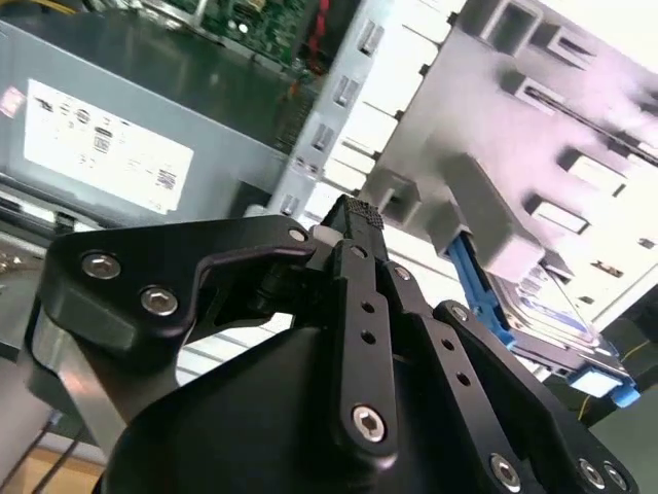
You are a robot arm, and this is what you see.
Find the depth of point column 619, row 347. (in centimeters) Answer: 157.6cm
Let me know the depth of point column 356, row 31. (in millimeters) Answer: 155mm
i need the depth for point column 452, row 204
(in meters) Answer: 0.371m
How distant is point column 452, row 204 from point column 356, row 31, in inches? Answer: 9.6in
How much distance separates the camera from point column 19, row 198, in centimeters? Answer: 20.8cm
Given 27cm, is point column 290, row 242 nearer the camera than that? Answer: yes
